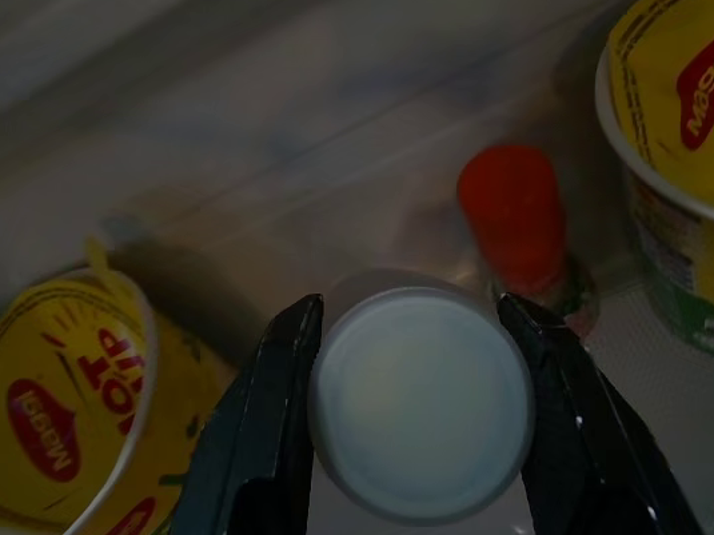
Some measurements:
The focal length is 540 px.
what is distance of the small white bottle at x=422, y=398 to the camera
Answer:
Around 8.1 cm
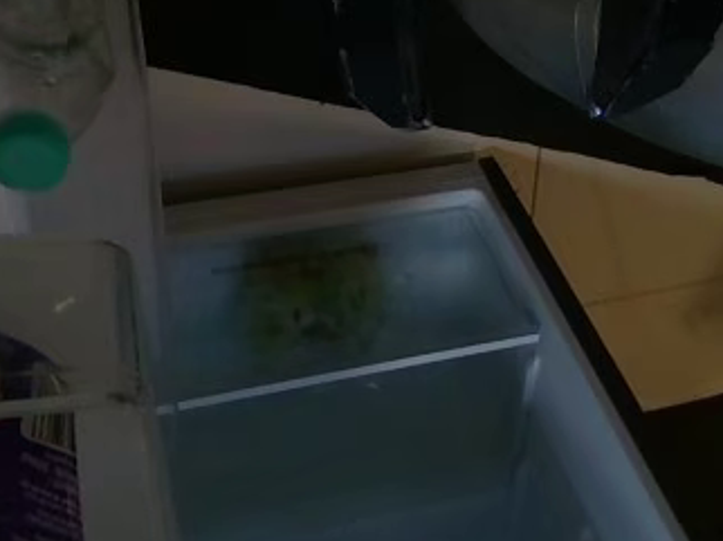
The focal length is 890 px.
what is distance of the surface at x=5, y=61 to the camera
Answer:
Around 44.8 cm
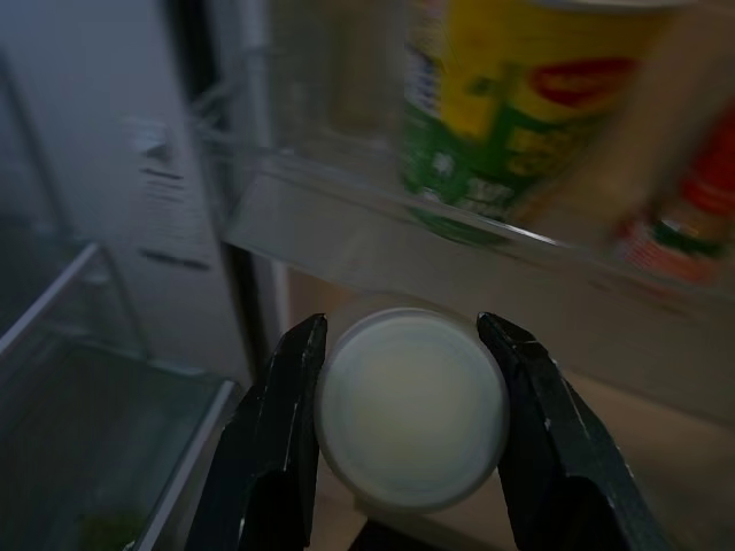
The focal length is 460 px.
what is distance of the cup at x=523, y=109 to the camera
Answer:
Around 13.9 cm
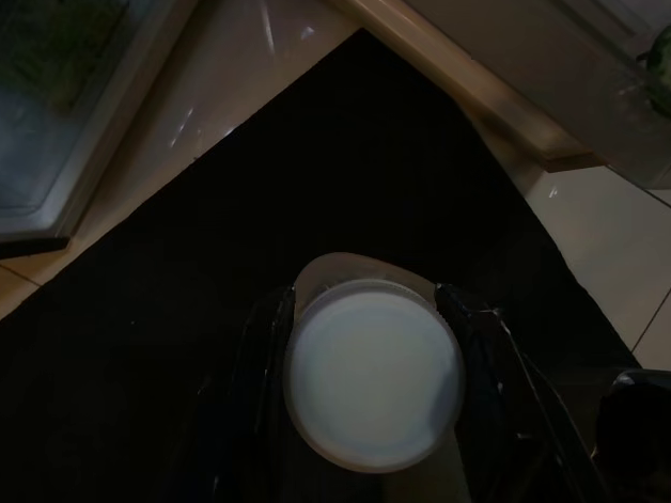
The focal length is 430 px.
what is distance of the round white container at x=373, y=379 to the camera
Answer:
Around 8.3 cm
